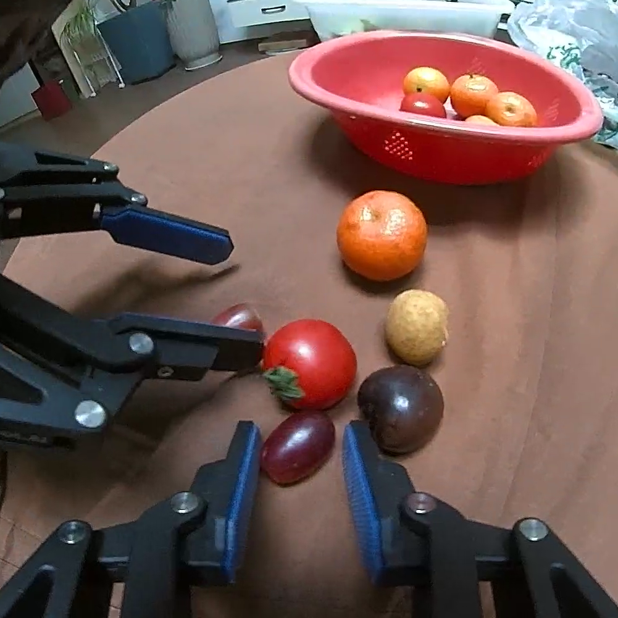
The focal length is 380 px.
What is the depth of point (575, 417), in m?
0.11
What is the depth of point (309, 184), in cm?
20.6
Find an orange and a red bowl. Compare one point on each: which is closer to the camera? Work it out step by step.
Orange: at (382, 232), depth ≈ 14.0 cm
Red bowl: at (354, 73), depth ≈ 22.4 cm
Comparison: 14.0 < 22.4
Answer: orange
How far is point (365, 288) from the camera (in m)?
0.16
